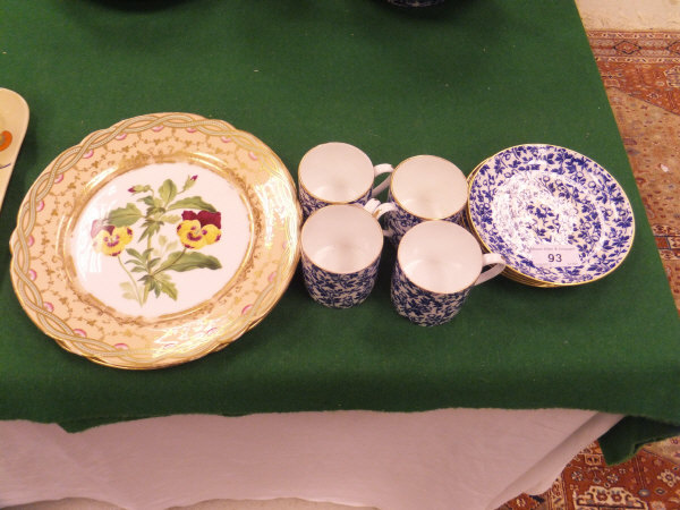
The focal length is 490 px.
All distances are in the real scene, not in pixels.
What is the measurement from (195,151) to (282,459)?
0.50 metres

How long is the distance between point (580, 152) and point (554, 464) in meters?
0.46

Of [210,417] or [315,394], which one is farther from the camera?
[210,417]

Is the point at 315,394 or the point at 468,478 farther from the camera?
the point at 468,478

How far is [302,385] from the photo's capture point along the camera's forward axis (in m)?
0.53

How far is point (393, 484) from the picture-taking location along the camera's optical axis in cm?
86

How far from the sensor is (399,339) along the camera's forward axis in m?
0.54

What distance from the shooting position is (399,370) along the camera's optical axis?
0.53 m

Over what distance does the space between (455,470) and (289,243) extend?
476 mm

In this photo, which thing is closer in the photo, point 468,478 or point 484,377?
point 484,377

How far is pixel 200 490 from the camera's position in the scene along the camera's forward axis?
0.90m

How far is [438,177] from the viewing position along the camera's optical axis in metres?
0.59

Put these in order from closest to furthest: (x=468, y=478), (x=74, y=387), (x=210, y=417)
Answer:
(x=74, y=387) < (x=210, y=417) < (x=468, y=478)

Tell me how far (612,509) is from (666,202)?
85 centimetres

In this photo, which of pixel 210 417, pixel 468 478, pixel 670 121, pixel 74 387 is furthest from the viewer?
pixel 670 121

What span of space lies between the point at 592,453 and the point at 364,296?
83 cm

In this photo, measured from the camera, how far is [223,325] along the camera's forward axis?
0.50 metres

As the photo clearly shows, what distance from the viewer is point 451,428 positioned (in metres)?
0.65

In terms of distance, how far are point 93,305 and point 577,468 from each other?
102 cm

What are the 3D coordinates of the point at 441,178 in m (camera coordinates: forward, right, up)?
(0.59, 0.12, 0.09)

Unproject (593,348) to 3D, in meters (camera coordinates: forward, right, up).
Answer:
(0.54, 0.28, -0.10)

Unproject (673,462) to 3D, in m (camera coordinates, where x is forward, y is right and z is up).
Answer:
(1.06, 0.73, -0.45)

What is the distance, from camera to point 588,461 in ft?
3.45
